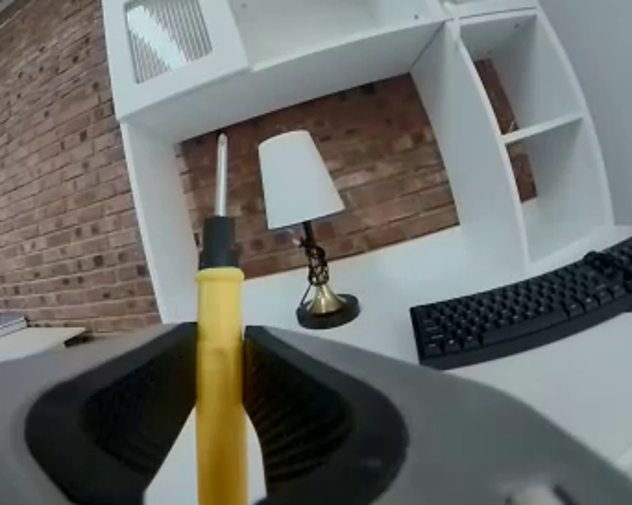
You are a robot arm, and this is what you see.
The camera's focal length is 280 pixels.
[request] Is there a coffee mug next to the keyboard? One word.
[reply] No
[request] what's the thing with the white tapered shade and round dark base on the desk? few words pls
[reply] a table lamp
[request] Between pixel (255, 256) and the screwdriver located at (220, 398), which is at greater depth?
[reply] Pixel (255, 256) sits farther back.
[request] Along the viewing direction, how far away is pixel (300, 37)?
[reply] 25.1 in, roughly.
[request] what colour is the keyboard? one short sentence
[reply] The keyboard is black.
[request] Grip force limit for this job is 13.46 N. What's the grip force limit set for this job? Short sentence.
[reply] The grip force limit is 13.46 N.
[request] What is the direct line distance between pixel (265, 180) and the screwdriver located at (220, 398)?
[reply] 19.0 in or so.
